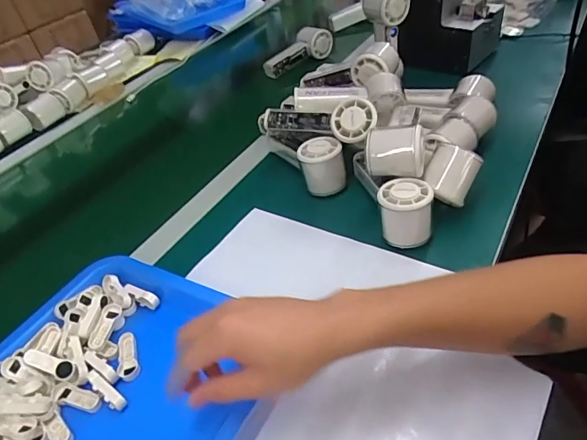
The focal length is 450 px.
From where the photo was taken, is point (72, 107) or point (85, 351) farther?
point (72, 107)

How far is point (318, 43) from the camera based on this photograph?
0.92 m

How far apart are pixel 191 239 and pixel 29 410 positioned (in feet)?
0.95

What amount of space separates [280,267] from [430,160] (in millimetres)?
224

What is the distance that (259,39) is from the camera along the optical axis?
1310 mm

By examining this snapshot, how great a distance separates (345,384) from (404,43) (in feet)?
2.00

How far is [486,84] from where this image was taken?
2.104 ft

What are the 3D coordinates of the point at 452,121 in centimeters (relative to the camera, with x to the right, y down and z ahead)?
(20.1, -12.4, 56.7)

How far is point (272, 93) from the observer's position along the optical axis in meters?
1.48

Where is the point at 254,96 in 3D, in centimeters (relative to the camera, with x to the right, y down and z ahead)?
(-12.6, -40.0, 144.9)

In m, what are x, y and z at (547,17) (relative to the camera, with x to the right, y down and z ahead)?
(0.545, -0.435, 0.960)

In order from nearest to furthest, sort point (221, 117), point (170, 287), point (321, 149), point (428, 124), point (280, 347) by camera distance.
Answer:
1. point (280, 347)
2. point (170, 287)
3. point (321, 149)
4. point (428, 124)
5. point (221, 117)

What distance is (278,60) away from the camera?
899 mm

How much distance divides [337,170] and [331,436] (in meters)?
0.33

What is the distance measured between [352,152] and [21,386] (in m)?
0.43

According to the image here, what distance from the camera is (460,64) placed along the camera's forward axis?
0.80 metres

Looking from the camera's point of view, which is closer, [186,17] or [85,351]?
[85,351]

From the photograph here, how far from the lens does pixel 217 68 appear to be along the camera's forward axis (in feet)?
4.12

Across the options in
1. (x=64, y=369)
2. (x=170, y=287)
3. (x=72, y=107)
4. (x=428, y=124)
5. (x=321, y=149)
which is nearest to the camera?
(x=64, y=369)

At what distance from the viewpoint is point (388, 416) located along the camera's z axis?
361 mm

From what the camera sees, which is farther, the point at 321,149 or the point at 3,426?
the point at 321,149

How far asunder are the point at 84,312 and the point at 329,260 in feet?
0.89

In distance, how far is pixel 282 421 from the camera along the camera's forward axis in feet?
1.20
